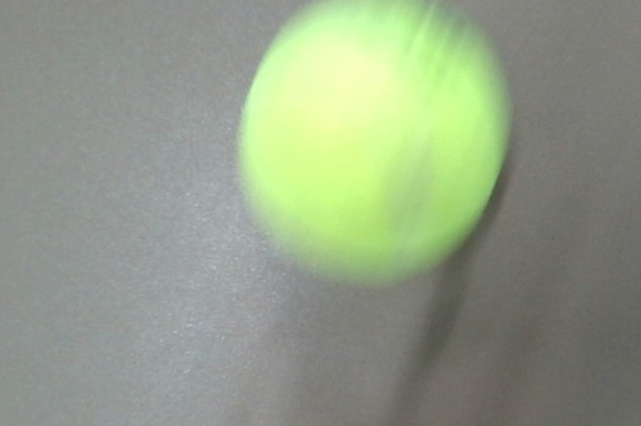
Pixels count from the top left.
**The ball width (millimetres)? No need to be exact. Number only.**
77

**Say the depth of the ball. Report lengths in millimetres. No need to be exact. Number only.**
156

